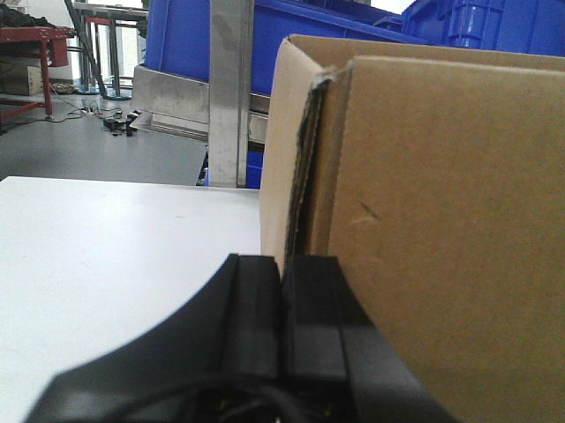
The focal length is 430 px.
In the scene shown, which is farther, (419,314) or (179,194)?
(179,194)

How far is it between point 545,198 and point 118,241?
19.64 inches

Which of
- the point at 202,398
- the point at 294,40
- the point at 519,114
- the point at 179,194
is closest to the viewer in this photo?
the point at 202,398

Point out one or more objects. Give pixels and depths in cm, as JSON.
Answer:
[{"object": "white table", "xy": [107, 256], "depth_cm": 50.3}]

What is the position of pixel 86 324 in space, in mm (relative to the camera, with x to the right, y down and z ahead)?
(-166, 119, 394)

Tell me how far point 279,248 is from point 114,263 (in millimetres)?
384

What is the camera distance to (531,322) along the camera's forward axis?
12.6cm

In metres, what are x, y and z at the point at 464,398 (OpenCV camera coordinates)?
(0.057, 0.062, 0.132)

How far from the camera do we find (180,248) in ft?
1.742

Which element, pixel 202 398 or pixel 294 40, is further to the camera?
pixel 294 40

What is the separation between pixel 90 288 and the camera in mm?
445

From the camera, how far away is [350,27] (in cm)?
66.1

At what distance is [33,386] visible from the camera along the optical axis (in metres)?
0.329

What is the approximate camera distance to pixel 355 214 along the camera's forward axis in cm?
11.4

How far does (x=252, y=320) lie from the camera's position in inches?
3.23

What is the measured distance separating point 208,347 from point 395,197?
0.064m

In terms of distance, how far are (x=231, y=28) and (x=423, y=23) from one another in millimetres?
354

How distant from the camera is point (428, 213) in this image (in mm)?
114
